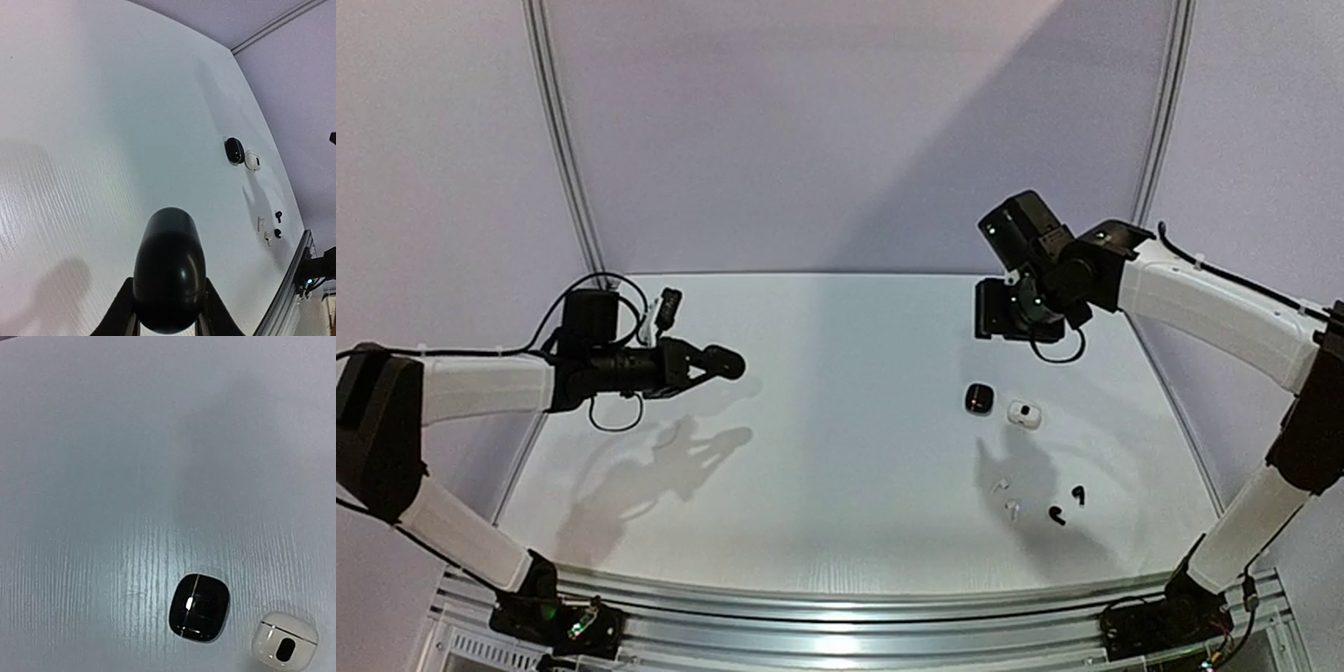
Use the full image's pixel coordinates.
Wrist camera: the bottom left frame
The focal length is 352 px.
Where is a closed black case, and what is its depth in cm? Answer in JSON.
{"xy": [201, 605], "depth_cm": 27.3}
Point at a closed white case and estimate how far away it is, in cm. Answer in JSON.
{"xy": [285, 639], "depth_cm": 25.9}
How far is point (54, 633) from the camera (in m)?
0.30
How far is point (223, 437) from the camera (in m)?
0.33
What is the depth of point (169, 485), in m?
0.33
